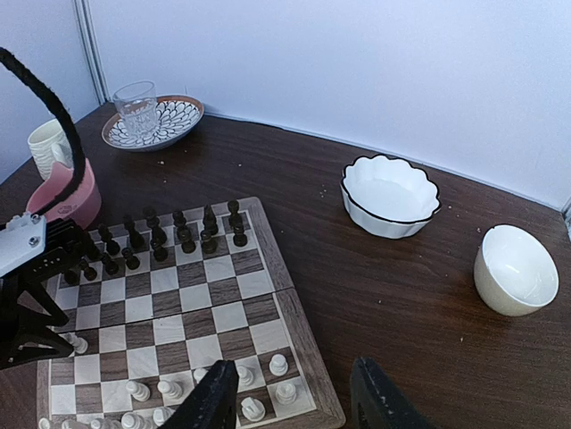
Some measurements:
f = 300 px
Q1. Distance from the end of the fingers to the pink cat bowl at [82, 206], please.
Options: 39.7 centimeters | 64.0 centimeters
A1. 39.7 centimeters

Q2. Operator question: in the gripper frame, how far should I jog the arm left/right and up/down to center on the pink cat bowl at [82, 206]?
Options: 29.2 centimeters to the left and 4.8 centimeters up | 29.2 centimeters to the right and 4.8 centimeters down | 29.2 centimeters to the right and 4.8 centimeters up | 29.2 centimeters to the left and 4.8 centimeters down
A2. 29.2 centimeters to the left and 4.8 centimeters down

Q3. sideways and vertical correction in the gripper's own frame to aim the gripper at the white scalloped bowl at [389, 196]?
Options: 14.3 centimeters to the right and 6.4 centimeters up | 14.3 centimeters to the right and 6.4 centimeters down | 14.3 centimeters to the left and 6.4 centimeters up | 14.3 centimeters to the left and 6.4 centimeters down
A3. 14.3 centimeters to the right and 6.4 centimeters down

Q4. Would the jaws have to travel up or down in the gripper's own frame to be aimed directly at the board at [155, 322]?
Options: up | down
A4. down

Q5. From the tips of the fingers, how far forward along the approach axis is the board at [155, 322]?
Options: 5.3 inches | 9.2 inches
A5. 5.3 inches

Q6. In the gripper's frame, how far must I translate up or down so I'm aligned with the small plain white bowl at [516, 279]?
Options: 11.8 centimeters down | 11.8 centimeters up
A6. 11.8 centimeters down

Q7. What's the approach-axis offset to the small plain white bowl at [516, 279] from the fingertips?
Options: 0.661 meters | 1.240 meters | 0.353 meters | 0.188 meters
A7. 0.188 meters

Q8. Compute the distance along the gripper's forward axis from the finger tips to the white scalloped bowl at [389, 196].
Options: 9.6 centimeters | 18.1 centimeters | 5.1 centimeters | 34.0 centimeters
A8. 34.0 centimeters

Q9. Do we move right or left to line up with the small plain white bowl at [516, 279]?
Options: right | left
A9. right

